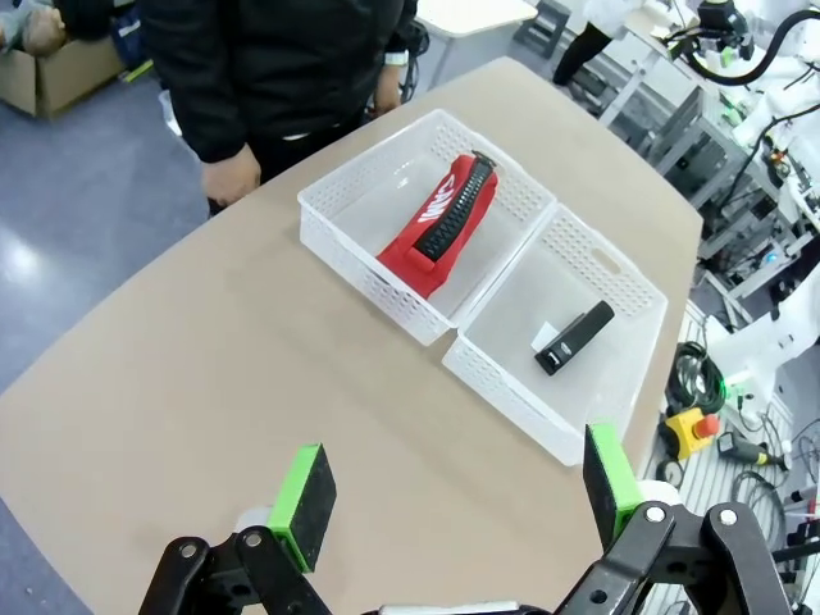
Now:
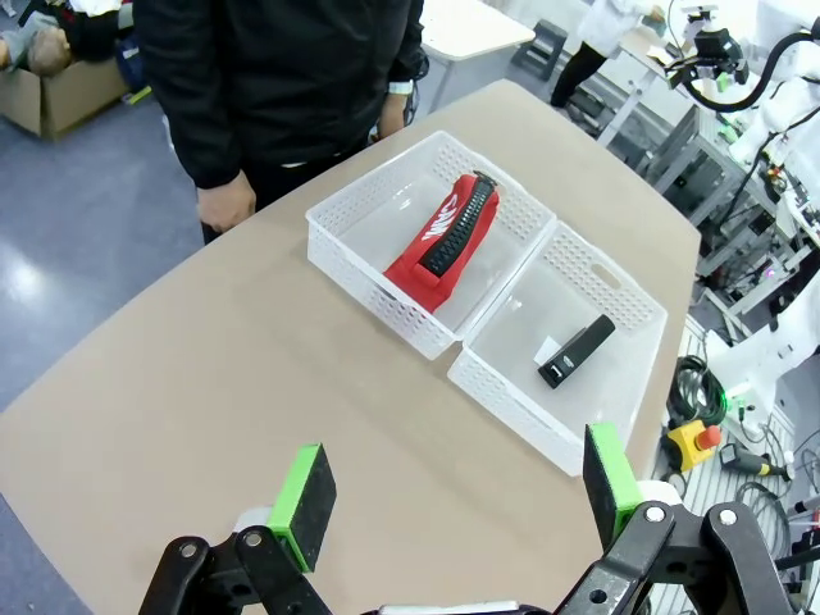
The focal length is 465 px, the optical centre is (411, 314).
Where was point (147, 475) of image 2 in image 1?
[138, 465]
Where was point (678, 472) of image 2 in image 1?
[675, 460]
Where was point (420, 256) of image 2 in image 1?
[415, 240]
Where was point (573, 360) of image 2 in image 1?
[571, 347]
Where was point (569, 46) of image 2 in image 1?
[573, 25]
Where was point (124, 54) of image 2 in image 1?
[120, 32]
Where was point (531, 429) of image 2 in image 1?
[526, 418]
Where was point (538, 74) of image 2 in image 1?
[540, 52]
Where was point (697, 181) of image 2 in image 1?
[699, 163]
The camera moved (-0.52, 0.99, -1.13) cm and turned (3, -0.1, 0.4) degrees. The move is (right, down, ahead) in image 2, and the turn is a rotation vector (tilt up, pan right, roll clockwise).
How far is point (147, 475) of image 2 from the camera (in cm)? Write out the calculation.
Match in image 1: (138, 465)
Lens distortion: too large to triangulate
Depth: about 35.6 cm
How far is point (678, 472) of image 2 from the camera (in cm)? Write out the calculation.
Match in image 1: (675, 460)
Lens distortion: too large to triangulate
Depth: about 70.3 cm
